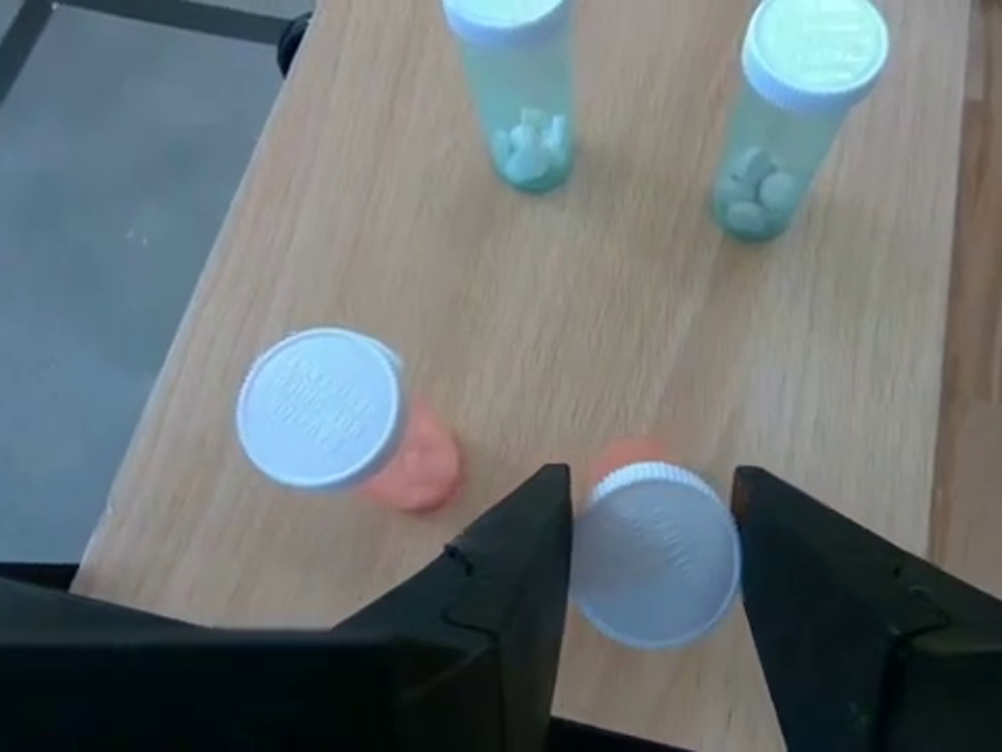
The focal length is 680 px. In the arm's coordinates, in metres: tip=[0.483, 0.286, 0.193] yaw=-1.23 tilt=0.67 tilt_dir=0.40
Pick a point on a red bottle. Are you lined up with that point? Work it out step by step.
Red bottle: at (648, 554)
Where the gripper would land if lowered straight down: (663, 499)
Gap right in the image ≈ -0.002 m
Gap up in the image ≈ -0.009 m
Image right, in the arm's axes = (cos(yaw), sin(yaw)) = (cos(-1.23), sin(-1.23)) = (0.334, -0.942)
Image up, in the arm's axes = (-sin(yaw), cos(yaw)) = (0.942, 0.334)
Move = gap right × image right + gap up × image up = -0.002 × (0.334, -0.942) + (-0.009) × (0.942, 0.334) = (-0.009, -0.001) m
Target = tip + move = (0.483, 0.286) + (-0.009, -0.001) = (0.474, 0.285) m
Distance to move = √((-0.009)² + (-0.001)²) = 0.009 m
Lined up (within 0.02 m)? 0.009 < 0.02, so yes
